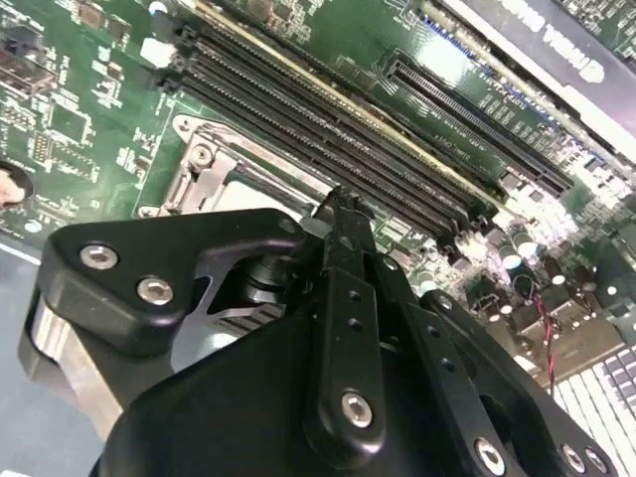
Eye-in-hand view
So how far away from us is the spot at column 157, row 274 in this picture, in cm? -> 7.4cm.
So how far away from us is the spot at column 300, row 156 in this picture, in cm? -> 16.8cm.
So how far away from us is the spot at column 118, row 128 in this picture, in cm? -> 17.2cm.
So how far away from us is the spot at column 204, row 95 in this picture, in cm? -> 15.6cm.
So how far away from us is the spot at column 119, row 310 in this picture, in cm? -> 6.5cm.
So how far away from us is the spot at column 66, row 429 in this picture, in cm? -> 28.6cm.
